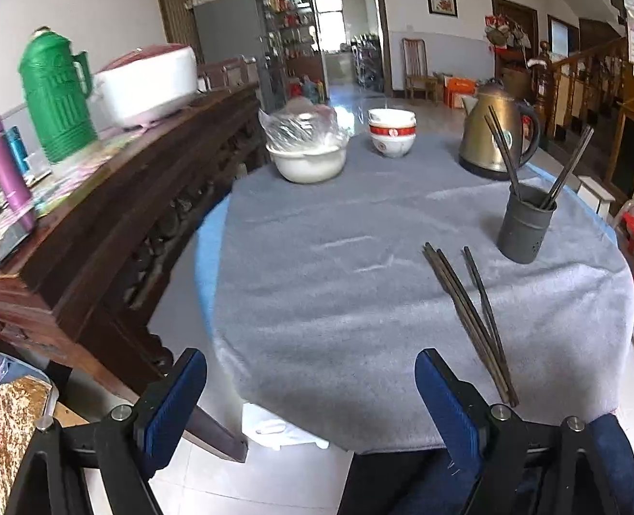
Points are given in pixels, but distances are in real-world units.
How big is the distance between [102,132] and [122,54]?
1209mm

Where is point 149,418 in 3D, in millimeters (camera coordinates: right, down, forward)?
(-47, 45, 64)

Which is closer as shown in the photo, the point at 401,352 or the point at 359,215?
the point at 401,352

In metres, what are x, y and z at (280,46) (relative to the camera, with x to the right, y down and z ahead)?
(-0.472, -2.934, 3.330)

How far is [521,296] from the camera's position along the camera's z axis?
33.1 cm

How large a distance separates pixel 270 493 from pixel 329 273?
2.236 feet

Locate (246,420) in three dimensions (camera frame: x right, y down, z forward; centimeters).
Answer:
(-17.4, 40.6, 64.5)

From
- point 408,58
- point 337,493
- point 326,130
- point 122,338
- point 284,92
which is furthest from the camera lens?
point 408,58

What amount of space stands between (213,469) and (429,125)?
3438 millimetres

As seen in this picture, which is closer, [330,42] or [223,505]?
[223,505]

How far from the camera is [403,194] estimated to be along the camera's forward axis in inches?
21.78

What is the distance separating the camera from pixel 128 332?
347mm

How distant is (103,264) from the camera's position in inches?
11.93

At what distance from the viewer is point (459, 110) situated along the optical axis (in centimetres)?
343.5

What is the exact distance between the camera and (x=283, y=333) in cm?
33.4

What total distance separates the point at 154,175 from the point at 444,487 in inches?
22.86

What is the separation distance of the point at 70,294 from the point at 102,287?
56 mm

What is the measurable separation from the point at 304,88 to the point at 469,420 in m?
4.476

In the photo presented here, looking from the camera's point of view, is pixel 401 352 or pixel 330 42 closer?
pixel 401 352

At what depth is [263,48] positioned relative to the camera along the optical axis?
7.570 ft

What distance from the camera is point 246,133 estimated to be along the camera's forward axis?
85.8 centimetres

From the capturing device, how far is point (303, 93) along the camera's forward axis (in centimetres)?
381.4

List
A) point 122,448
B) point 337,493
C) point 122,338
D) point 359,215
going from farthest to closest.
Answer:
point 337,493 > point 359,215 > point 122,338 > point 122,448
